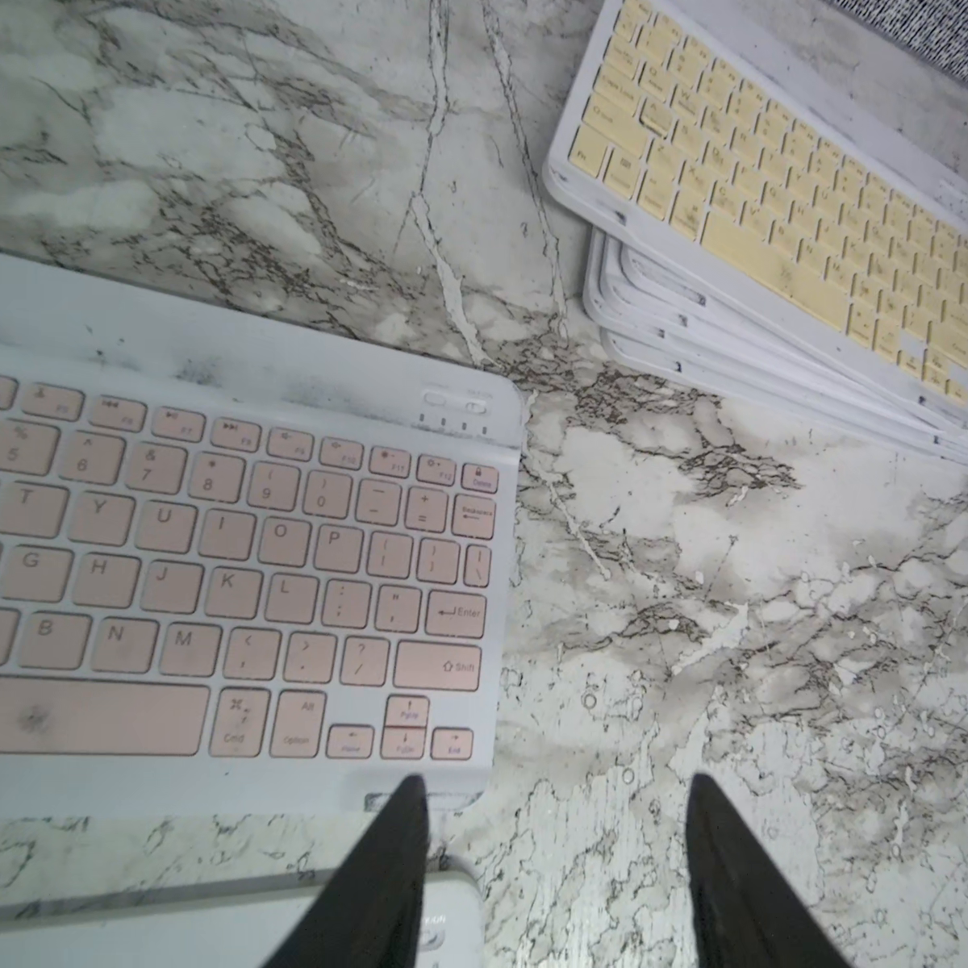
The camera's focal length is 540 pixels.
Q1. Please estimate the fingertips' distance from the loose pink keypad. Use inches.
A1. 6.1 in

